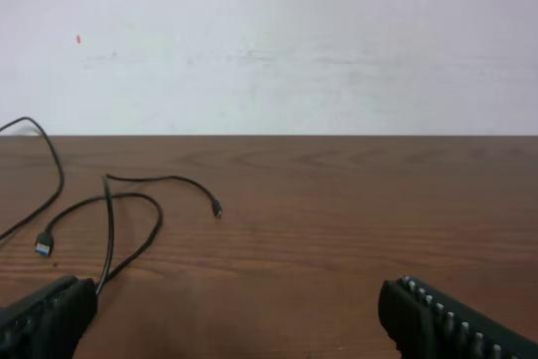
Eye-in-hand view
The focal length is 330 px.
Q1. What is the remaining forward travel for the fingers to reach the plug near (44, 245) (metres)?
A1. ~0.199 metres

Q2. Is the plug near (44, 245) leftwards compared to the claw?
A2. Yes

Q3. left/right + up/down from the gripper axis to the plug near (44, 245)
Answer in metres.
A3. 0.204 metres to the left, then 0.137 metres down

